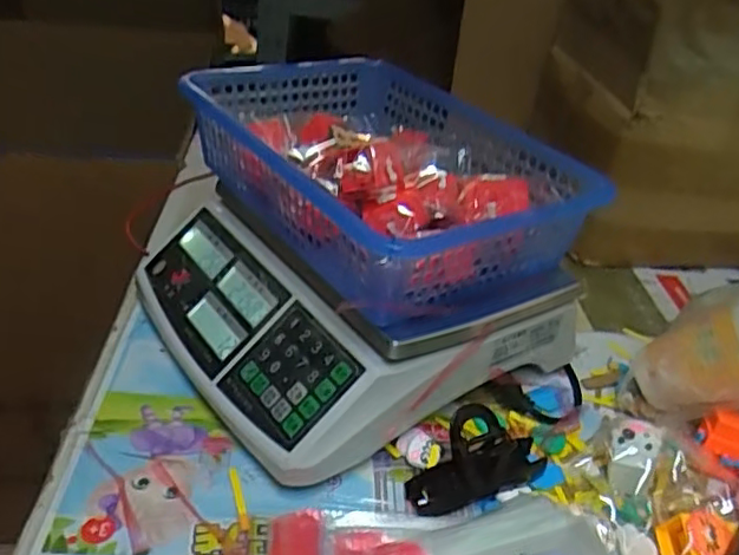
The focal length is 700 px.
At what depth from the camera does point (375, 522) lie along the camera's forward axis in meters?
0.46

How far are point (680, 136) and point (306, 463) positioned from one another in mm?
485

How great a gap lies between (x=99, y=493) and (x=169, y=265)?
0.21m

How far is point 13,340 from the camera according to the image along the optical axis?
105.2cm

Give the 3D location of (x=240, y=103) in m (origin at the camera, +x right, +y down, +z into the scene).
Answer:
(-0.114, -0.154, 0.619)

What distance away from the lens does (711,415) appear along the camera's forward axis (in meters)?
0.52

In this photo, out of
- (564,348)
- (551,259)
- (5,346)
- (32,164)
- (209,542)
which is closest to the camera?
(209,542)

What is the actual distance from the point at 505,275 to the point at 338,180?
13.8cm

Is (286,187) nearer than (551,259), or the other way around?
(286,187)

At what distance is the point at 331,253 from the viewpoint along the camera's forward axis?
19.23 inches

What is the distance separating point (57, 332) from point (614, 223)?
798 mm

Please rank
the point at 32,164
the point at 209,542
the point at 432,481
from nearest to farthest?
the point at 209,542 → the point at 432,481 → the point at 32,164

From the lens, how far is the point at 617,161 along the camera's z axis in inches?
27.48

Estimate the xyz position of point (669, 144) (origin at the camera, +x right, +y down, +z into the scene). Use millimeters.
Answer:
(294, -130, 687)

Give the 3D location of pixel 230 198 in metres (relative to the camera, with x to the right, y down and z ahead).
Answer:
(-0.116, -0.065, 0.586)

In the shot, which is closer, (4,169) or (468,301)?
(468,301)

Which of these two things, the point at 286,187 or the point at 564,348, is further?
the point at 564,348

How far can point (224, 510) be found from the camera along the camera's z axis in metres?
0.46

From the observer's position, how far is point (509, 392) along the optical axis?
0.56m

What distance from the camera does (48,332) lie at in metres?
1.05

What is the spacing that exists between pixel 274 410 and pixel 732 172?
0.53 m

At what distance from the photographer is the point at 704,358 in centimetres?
52.9

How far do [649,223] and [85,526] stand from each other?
1.976 ft
